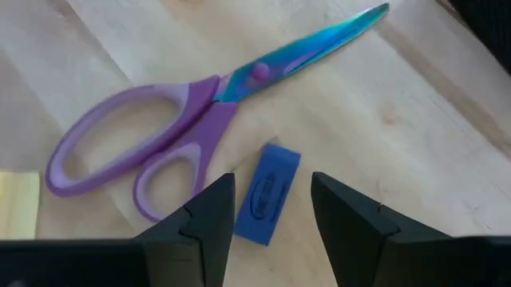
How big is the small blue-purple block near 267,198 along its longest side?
50 mm
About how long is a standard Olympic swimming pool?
50 metres.
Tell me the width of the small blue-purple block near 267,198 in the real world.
19 mm
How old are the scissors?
Can't tell from the photo.
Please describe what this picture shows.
A black gripper is positioned over a small blue block on a light wooden surface, with a pair of purple-handled scissors lying nearby.
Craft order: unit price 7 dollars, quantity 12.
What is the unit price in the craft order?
The unit price is 7 dollars.
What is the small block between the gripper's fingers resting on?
It is resting on a light wooden surface.
